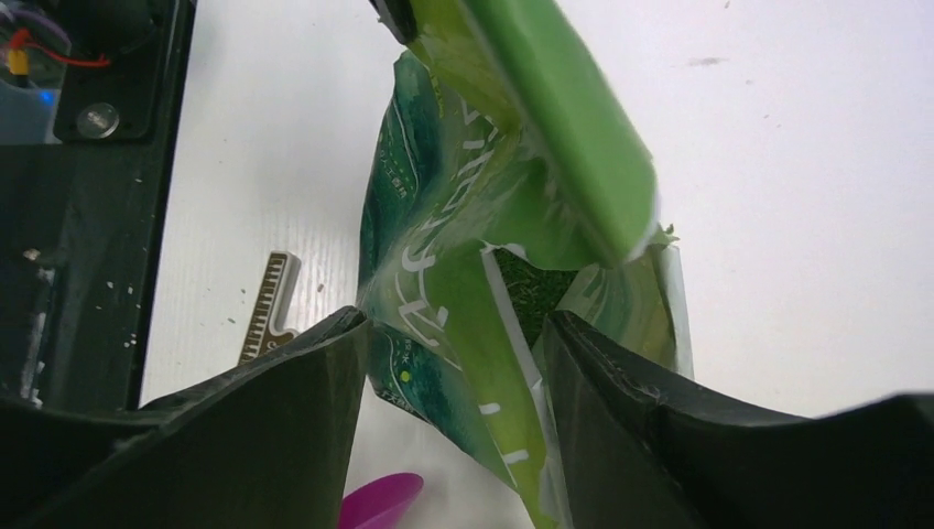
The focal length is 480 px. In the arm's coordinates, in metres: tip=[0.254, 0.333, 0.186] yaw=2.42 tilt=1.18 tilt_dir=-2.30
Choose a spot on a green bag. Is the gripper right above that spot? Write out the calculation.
Green bag: at (510, 234)
Where the gripper would land: (455, 320)
Error right in the picture ≈ 0.010 m
Error up in the picture ≈ 0.008 m
Picture right, in the arm's axes = (cos(yaw), sin(yaw)) = (cos(2.42), sin(2.42)) = (-0.751, 0.661)
Picture up, in the arm's axes = (-sin(yaw), cos(yaw)) = (-0.661, -0.751)
Move = error right × picture right + error up × picture up = 0.010 × (-0.751, 0.661) + 0.008 × (-0.661, -0.751) = (-0.013, 0.001) m
Goal = tip + move = (0.254, 0.333) + (-0.013, 0.001) = (0.241, 0.334) m
Length of the move = √((-0.013)² + 0.001²) = 0.013 m
Lined up (within 0.02 m)? 0.013 < 0.02, so yes
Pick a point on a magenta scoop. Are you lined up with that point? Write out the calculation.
Magenta scoop: at (375, 506)
Where the gripper would land: (455, 320)
Error right in the picture ≈ -0.042 m
Error up in the picture ≈ -0.077 m
Picture right, in the arm's axes = (cos(yaw), sin(yaw)) = (cos(2.42), sin(2.42)) = (-0.751, 0.661)
Picture up, in the arm's axes = (-sin(yaw), cos(yaw)) = (-0.661, -0.751)
Move = error right × picture right + error up × picture up = -0.042 × (-0.751, 0.661) + (-0.077) × (-0.661, -0.751) = (0.082, 0.030) m
Goal = tip + move = (0.254, 0.333) + (0.082, 0.030) = (0.336, 0.363) m
Length of the move = √(0.082² + 0.030²) = 0.087 m
Lined up (within 0.02 m)? 0.087 ≥ 0.02, so no
